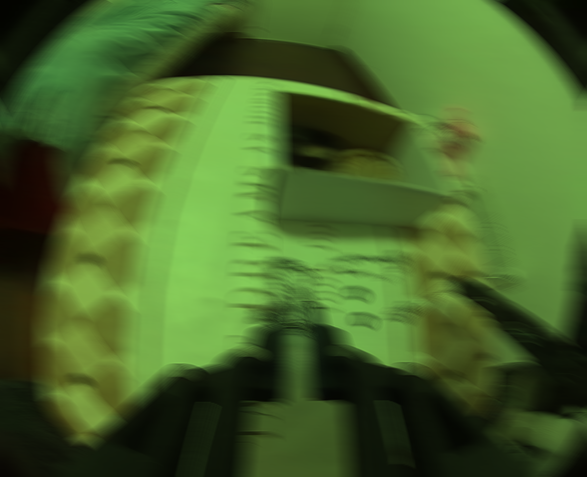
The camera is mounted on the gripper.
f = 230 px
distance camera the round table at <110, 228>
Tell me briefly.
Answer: It's roughly 0.167 m from the lens.
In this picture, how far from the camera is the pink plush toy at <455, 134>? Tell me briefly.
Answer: 0.621 m, roughly.
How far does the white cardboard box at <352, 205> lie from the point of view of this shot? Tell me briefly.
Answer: 0.191 m.
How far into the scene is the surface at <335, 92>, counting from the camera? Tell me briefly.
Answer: Its depth is about 0.338 m.
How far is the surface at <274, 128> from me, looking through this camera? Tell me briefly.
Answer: It's about 0.160 m away.
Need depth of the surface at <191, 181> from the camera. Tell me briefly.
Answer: I'd estimate 0.206 m.
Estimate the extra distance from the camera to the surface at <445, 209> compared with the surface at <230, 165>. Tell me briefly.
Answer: 0.052 m farther.
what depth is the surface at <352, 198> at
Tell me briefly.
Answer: I'd estimate 0.180 m.
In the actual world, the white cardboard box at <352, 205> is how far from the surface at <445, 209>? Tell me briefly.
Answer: 0.191 m or so.
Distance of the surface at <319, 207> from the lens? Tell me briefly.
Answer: Around 0.192 m.
